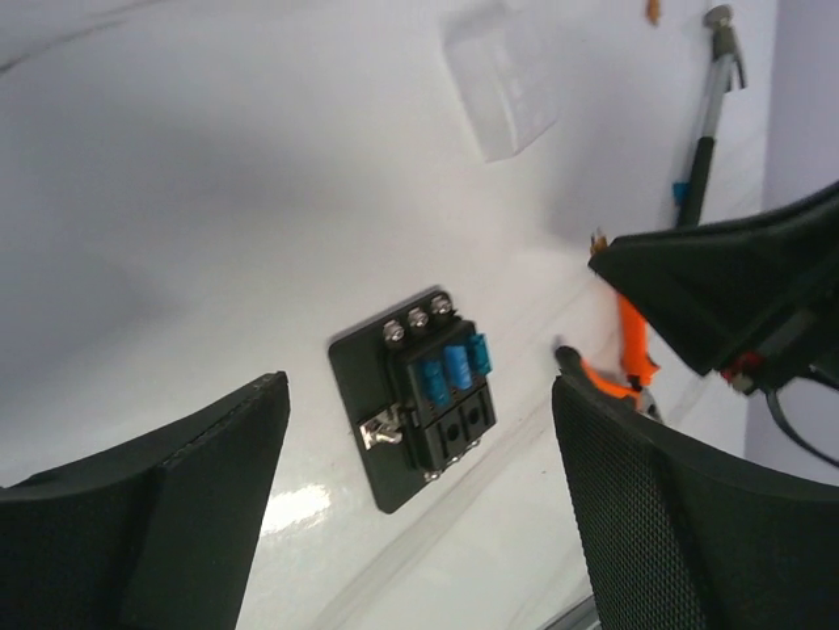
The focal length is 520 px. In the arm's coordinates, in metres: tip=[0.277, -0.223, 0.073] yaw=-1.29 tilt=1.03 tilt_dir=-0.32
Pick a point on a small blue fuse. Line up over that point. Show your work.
Small blue fuse: at (435, 383)
Going straight down, the gripper lands at: (288, 352)
Gap right in the image ≈ 0.054 m
Gap up in the image ≈ -0.016 m
Image right, in the arm's axes = (cos(yaw), sin(yaw)) = (cos(-1.29), sin(-1.29)) = (0.277, -0.961)
Image up, in the arm's axes = (-sin(yaw), cos(yaw)) = (0.961, 0.277)
Move = gap right × image right + gap up × image up = 0.054 × (0.277, -0.961) + (-0.016) × (0.961, 0.277) = (0.000, -0.056) m
Target = tip + move = (0.277, -0.223) + (0.000, -0.056) = (0.277, -0.279) m
Distance to move = √(0.000² + (-0.056)²) = 0.056 m
Lined up before moving (within 0.02 m)? 0.056 ≥ 0.02, so no
